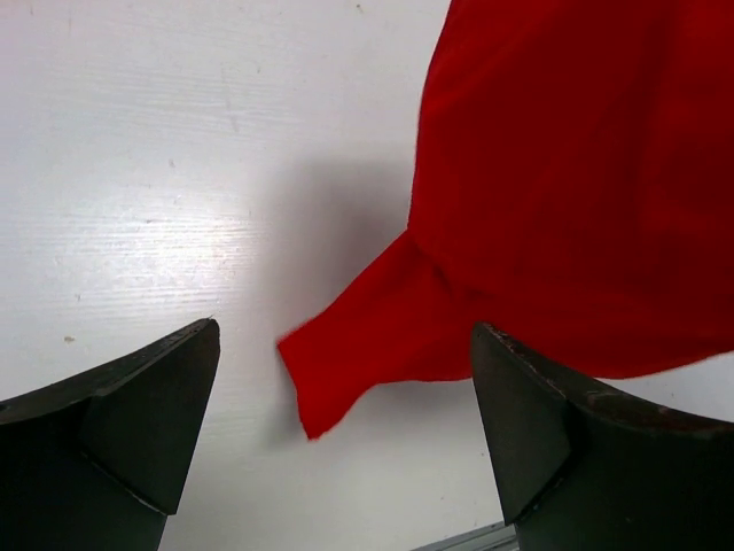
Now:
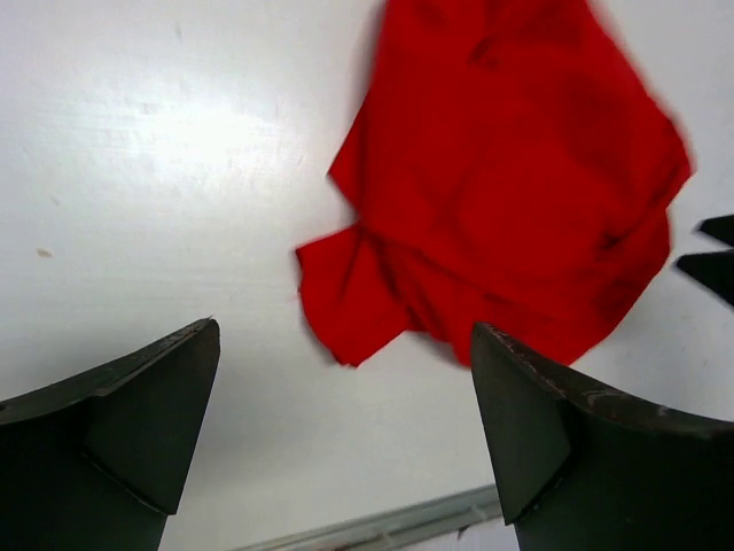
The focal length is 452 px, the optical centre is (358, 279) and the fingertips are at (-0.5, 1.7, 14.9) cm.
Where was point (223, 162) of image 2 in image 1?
[209, 255]
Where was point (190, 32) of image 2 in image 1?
[181, 163]
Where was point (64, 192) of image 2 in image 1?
[85, 290]
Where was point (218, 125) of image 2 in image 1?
[204, 229]
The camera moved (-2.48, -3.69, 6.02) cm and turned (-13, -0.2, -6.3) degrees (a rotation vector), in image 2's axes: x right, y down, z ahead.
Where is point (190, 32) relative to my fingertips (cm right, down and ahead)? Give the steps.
In image 1: (181, 163)
Lens distortion: small
Without the rotation = (181, 163) rotated by (13, 0.2, 6.3) degrees = (187, 24)
Shift in y = 24 - 32 = -8 px, too small to triangulate
Depth by eye ≈ 26.6 cm
Right of the camera ≈ -10.0 cm
Down from the camera ≈ -14.7 cm
From the fingertips = (right, down, depth) - fingertips = (-10.0, -14.7, 26.6) - (-0.5, 1.7, 14.9) = (-9.5, -16.4, 11.7) cm
Would closing now pinch that exact spot? no
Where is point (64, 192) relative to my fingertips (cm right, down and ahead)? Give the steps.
In image 1: (85, 290)
Lens distortion: small
Without the rotation = (85, 290) rotated by (13, 0.2, 6.3) degrees = (86, 155)
Shift in y = 155 - 192 = -37 px
Pixels from centre = 155 - 279 = -124 px
Depth = (focal length · move down - pixels from centre · move ahead) / shift = (452 · (-3.69) - (-124) · 6.02) / (-37) = (-1667.88 - (-746.48)) / (-37) = -921.4 / (-37) = 24.9 cm
Right of the camera ≈ -16.4 cm
Down from the camera ≈ -4.9 cm
From the fingertips = (right, down, depth) - fingertips = (-16.4, -4.9, 24.9) - (-0.5, 1.7, 14.9) = (-15.9, -6.6, 10.0) cm
Would closing now pinch that exact spot? no
